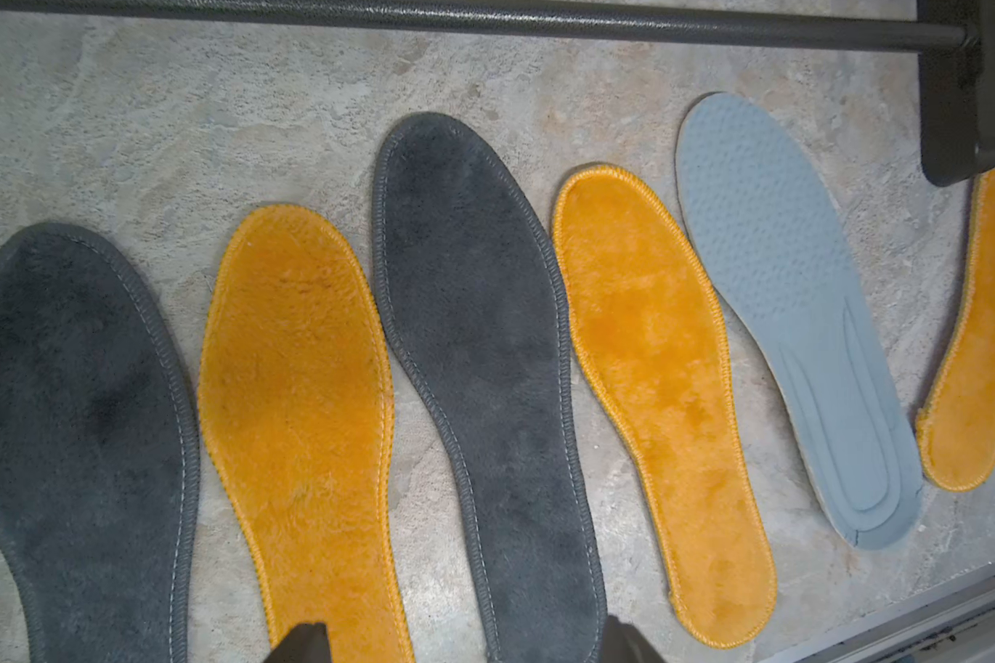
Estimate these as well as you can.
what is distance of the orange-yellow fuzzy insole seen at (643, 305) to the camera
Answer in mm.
The orange-yellow fuzzy insole seen at (643, 305) sits about 243 mm away.
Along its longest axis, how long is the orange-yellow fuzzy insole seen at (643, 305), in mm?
It measures roughly 244 mm.
